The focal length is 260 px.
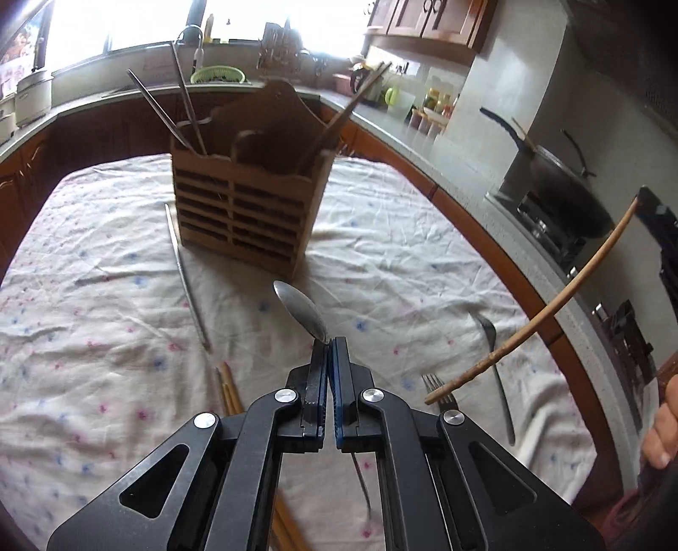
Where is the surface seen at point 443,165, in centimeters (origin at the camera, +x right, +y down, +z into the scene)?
(32.3, -31.0, 62.5)

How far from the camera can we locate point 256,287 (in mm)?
255

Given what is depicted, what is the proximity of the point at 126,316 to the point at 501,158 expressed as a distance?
995 millimetres

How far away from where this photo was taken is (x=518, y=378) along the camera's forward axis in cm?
25.1

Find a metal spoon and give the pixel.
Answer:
(302,312)

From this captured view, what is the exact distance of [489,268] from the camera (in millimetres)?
403

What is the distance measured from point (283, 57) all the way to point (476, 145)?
1.223m

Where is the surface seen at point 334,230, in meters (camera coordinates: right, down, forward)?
(0.011, -0.065, 0.354)

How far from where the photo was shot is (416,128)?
1.011 m

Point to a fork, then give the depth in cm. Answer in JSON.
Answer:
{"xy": [447, 403], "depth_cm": 20.6}

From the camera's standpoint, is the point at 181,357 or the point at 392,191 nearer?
the point at 181,357

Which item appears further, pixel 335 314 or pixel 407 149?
pixel 407 149

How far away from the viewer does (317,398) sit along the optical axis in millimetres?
79

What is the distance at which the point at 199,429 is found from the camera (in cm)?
6.1

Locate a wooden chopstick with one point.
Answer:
[542,317]

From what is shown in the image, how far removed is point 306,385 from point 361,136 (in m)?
0.953

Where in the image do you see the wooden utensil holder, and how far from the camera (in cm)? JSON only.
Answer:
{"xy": [248, 203], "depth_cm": 21.7}

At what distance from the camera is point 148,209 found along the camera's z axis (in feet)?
0.952

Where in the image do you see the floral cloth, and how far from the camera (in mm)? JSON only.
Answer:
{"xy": [105, 338], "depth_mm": 166}

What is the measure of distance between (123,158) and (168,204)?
44.83 inches

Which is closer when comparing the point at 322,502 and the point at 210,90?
the point at 322,502

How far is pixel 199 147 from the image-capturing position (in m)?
0.205
